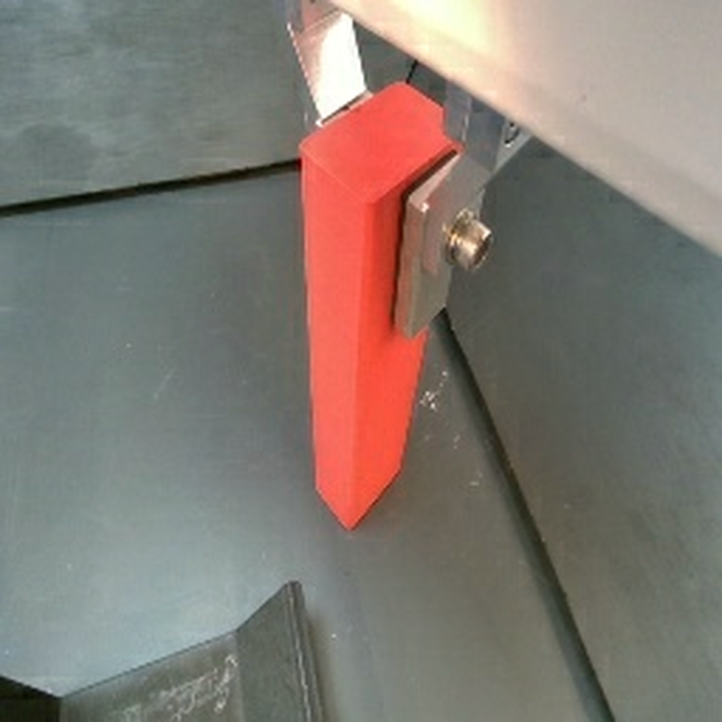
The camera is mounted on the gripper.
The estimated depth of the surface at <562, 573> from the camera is 206 mm.
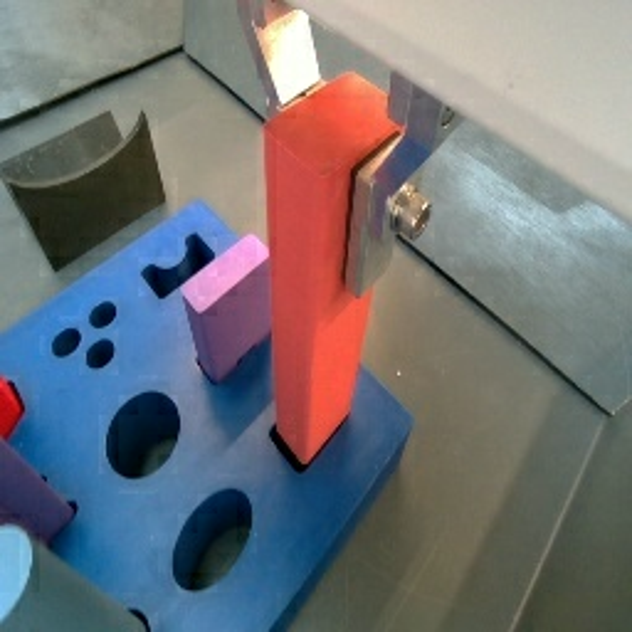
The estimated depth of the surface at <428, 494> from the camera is 264 mm.
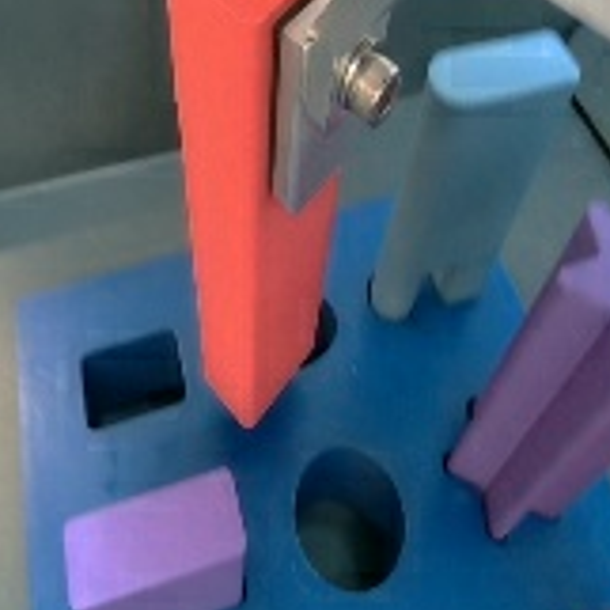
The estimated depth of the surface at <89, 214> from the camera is 343 mm.
